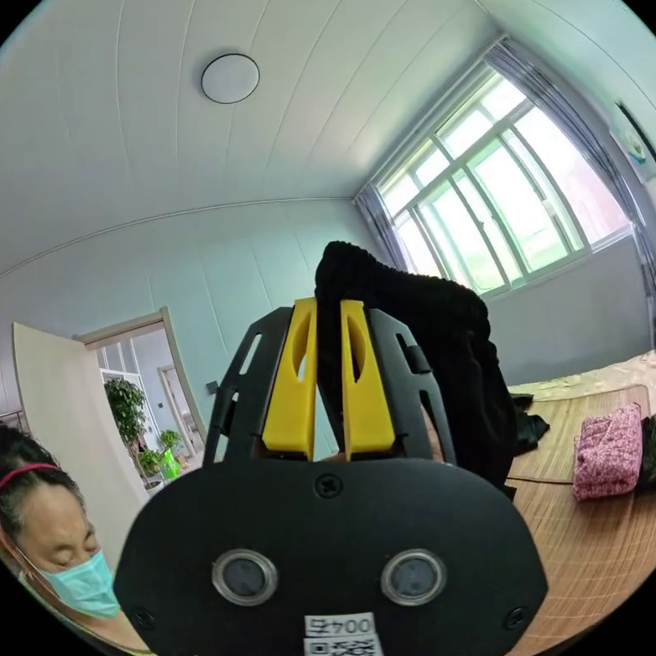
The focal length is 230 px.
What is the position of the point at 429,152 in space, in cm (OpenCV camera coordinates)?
(137.2, -232.1, 240.0)

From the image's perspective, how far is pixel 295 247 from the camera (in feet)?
9.67

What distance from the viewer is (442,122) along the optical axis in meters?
1.96

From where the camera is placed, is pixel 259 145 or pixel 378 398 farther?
pixel 259 145

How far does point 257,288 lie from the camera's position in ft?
8.57

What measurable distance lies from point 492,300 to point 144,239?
425.1 cm

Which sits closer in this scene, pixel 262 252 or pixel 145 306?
pixel 145 306

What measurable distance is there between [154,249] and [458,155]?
12.802 ft

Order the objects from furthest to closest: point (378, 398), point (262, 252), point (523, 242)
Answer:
point (262, 252) > point (523, 242) > point (378, 398)

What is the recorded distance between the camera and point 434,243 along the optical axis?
287.7cm

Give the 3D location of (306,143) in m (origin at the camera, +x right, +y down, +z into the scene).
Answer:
(-0.249, -2.053, 2.107)

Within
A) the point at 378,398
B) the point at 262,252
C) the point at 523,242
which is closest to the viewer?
the point at 378,398

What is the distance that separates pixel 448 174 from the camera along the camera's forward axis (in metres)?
2.32

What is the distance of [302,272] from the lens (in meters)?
2.88

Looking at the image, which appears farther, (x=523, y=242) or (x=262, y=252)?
(x=262, y=252)

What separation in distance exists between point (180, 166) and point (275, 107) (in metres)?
1.14

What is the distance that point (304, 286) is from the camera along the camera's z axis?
2.84 meters

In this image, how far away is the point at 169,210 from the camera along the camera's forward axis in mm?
2327

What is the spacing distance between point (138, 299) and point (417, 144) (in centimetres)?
389.0

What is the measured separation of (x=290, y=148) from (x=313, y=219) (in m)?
1.15

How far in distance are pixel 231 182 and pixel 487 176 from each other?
307.1cm

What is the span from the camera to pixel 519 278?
2.04 meters

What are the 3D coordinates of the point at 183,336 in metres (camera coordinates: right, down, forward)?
(-1.508, 0.113, 2.181)
